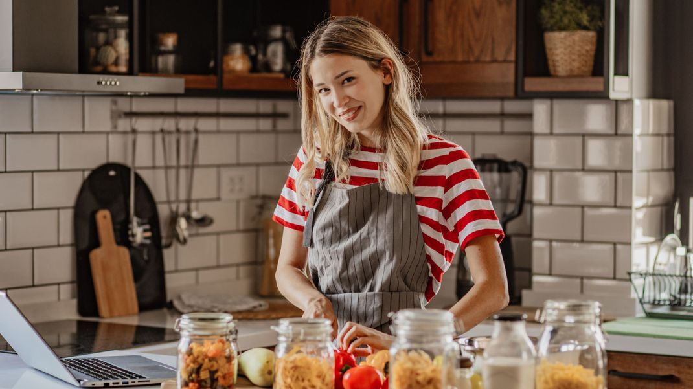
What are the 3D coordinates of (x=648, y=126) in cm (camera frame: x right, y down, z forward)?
(101, -23, 336)

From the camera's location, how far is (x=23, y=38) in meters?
2.75

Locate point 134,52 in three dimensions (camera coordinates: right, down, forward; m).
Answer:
(-0.64, -0.43, 3.04)

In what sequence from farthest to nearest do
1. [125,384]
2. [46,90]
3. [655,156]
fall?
[655,156] → [46,90] → [125,384]

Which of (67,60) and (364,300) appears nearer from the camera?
(364,300)

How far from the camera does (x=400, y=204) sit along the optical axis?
205 cm

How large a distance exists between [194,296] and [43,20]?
1.13 metres

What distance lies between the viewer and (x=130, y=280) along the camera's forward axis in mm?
3344

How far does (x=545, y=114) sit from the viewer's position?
3.43 metres

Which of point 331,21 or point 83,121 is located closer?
point 331,21

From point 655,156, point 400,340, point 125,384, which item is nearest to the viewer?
point 400,340

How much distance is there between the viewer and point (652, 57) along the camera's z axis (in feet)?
11.2

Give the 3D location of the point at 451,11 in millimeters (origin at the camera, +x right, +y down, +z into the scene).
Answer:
(363, -636, 3473)

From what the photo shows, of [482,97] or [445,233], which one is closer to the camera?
[445,233]

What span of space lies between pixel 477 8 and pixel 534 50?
0.24 metres

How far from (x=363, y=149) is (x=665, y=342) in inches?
47.8

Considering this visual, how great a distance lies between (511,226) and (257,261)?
1003mm

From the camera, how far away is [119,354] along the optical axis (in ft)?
7.77

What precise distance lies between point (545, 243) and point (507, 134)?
447mm

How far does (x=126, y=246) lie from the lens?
11.1ft

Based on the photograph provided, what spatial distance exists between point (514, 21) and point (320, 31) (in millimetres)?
1498

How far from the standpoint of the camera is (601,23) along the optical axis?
3.27 meters

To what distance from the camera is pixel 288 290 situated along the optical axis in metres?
2.09
